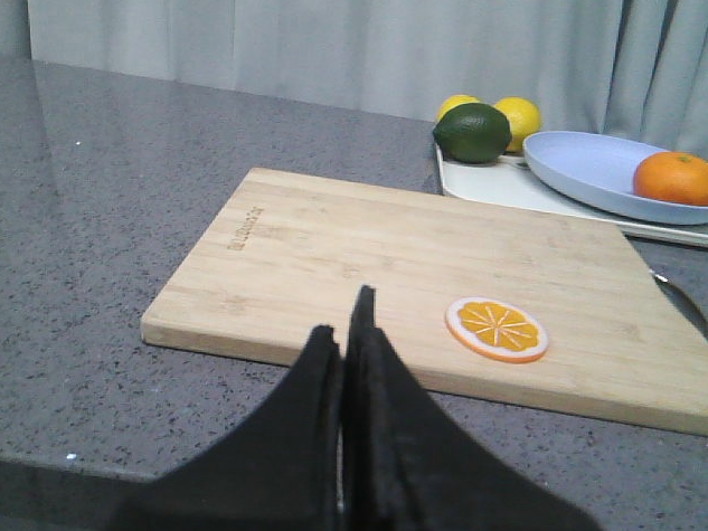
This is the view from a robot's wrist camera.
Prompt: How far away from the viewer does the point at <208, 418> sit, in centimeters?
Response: About 26 cm from the camera.

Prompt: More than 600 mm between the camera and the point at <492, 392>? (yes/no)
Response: No.

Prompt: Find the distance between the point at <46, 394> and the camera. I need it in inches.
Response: Roughly 10 in.

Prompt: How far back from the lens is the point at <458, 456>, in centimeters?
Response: I'd say 7 cm.

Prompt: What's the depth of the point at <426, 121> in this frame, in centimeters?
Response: 78 cm from the camera.

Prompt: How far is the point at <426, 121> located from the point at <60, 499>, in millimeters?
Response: I'd say 669 mm.

